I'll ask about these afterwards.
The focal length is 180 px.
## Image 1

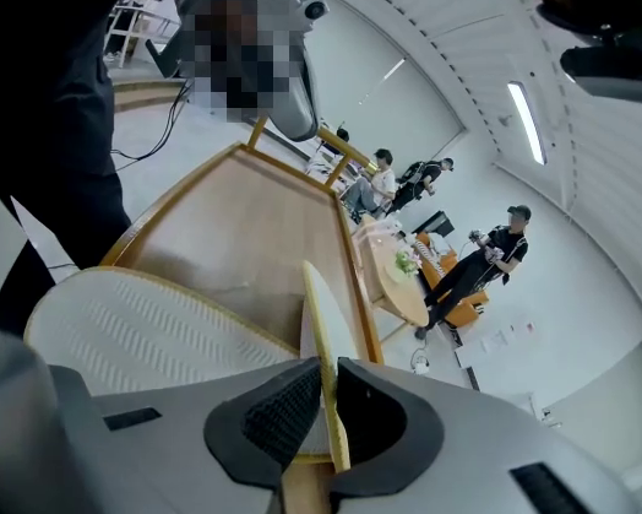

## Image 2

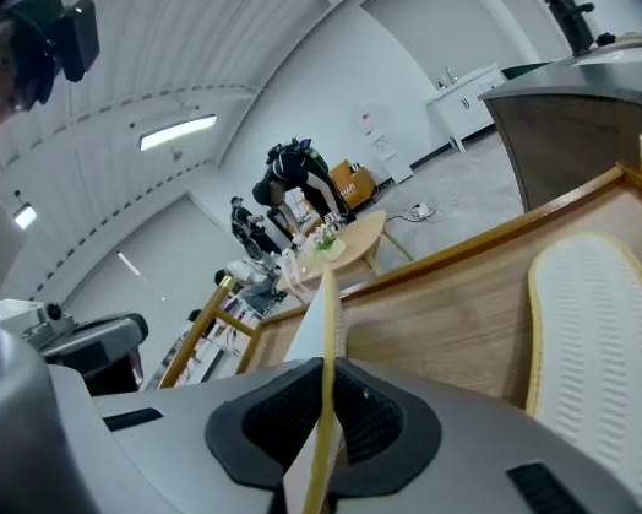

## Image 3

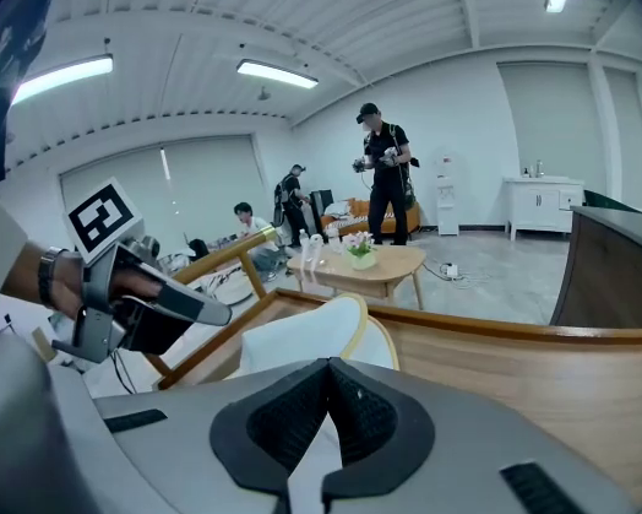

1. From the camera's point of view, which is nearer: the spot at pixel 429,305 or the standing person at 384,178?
spot at pixel 429,305
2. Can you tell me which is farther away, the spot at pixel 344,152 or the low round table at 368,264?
spot at pixel 344,152
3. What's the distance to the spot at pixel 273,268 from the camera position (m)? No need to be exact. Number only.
2.7
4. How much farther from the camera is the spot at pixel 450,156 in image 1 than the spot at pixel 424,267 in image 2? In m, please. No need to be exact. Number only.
2.7
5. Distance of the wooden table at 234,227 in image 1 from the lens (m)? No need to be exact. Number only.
0.2
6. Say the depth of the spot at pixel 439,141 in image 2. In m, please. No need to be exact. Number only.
2.2
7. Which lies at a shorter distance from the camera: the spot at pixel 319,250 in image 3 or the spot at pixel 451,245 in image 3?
spot at pixel 319,250 in image 3
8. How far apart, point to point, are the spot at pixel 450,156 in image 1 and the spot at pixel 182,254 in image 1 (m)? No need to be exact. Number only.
4.3
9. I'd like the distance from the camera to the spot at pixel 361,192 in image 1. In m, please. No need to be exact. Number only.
2.6
